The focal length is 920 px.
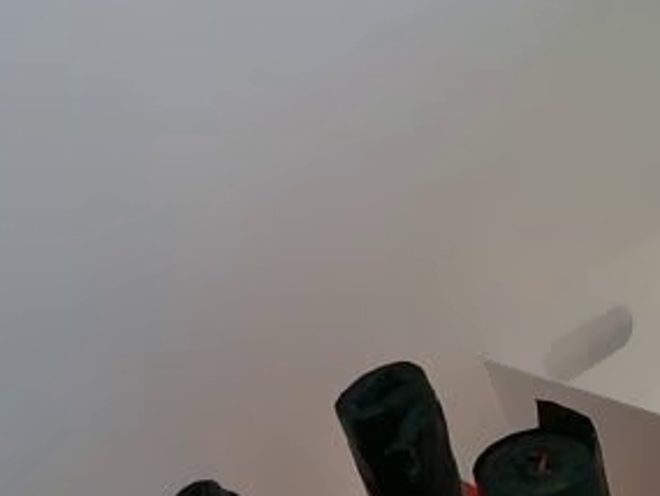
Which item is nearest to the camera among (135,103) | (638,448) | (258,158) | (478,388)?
(638,448)

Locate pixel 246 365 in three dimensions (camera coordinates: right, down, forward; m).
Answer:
(-0.049, 0.070, 0.541)

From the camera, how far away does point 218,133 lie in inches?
20.32

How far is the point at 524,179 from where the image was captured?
61.2 centimetres

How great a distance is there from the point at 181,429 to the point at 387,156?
0.672 feet

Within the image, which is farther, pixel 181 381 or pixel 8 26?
pixel 181 381

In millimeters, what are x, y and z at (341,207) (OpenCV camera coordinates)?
(7, -24, 555)

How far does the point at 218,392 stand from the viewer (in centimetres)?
53.5

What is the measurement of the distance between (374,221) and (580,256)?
0.558 ft

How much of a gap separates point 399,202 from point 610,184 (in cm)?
17.3

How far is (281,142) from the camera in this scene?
533mm

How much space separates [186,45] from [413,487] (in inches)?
10.44

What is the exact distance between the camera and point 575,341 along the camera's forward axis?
57.9cm

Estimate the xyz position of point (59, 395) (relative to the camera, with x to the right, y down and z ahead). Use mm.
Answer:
(-146, 80, 495)

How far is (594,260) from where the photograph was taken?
0.649 meters

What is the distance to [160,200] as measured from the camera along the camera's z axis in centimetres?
50.7

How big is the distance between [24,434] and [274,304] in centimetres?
15.6

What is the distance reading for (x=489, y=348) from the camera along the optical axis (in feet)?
1.776

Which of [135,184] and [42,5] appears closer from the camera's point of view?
[42,5]

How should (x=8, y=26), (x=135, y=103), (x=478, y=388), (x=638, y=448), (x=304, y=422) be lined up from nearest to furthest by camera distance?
(x=638, y=448) → (x=8, y=26) → (x=135, y=103) → (x=304, y=422) → (x=478, y=388)

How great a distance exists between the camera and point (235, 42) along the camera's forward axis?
514 millimetres

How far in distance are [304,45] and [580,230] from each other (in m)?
0.242

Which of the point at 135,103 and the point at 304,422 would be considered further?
the point at 304,422
